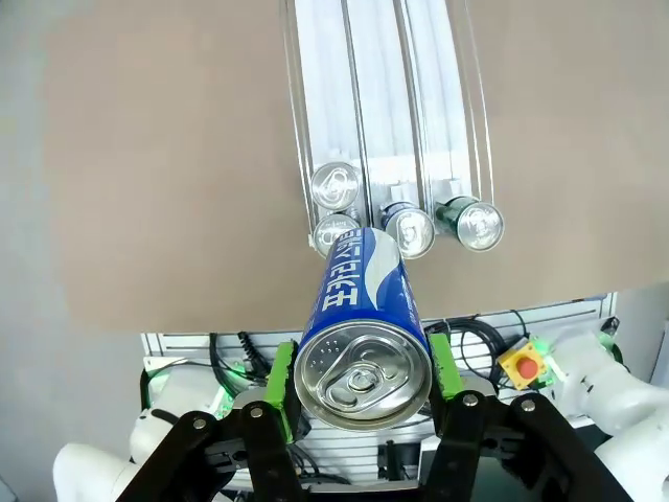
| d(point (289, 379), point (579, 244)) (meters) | 0.56 |
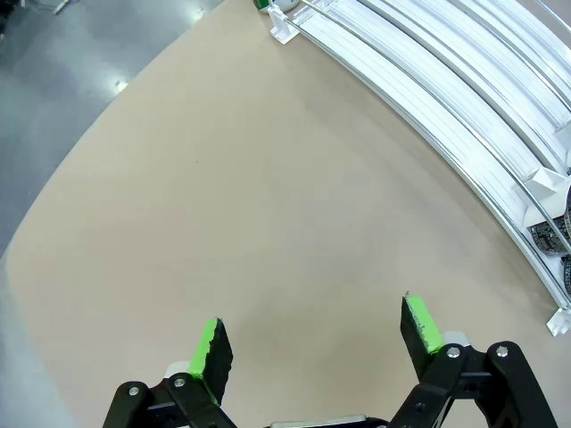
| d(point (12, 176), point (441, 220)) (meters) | 2.37 |
